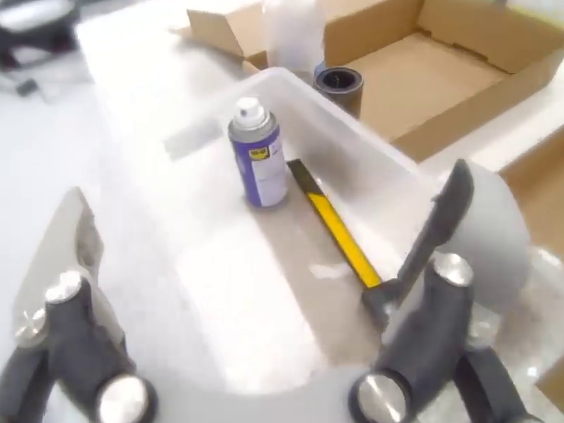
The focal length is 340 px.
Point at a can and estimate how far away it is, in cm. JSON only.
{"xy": [257, 158], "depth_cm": 28.6}
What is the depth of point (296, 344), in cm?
25.4
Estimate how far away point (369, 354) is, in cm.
24.2
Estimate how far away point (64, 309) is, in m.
0.074
